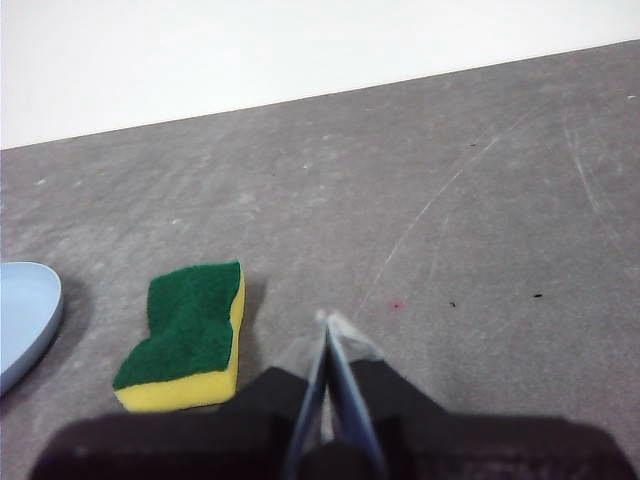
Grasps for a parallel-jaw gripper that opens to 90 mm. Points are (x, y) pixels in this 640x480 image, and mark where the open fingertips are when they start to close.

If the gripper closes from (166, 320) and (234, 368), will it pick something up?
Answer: No

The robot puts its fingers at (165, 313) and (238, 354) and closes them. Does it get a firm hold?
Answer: No

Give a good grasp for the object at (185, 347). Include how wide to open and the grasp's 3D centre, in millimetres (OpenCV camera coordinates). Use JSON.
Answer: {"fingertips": [[117, 403], [252, 339]], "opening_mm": 86, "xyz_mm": [-87, 82, 282]}

